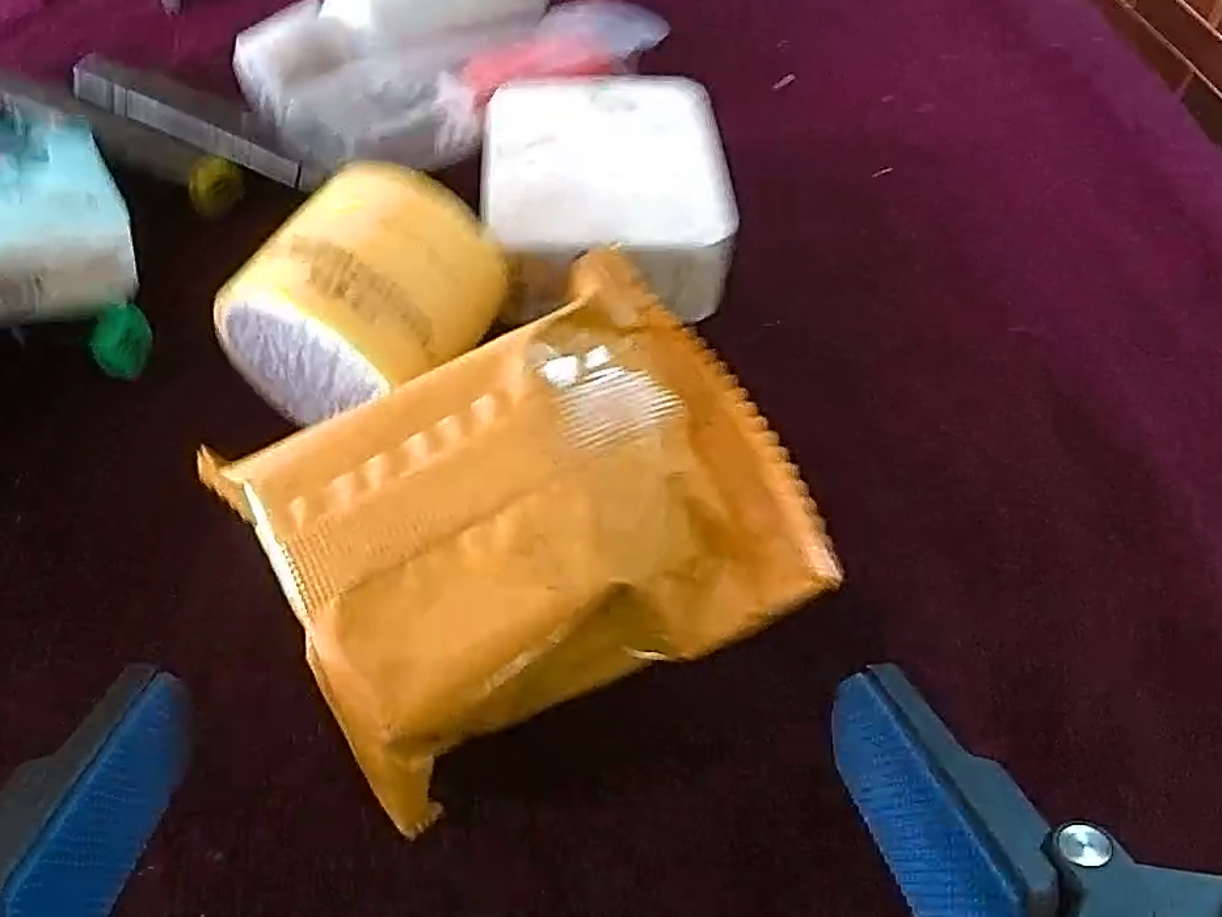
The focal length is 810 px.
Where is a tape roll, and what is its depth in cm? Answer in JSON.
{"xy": [362, 284], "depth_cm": 11.8}
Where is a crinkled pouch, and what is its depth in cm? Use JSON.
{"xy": [547, 508], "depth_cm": 10.6}
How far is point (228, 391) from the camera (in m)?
0.152
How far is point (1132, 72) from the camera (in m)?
0.188
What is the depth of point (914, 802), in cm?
8.0
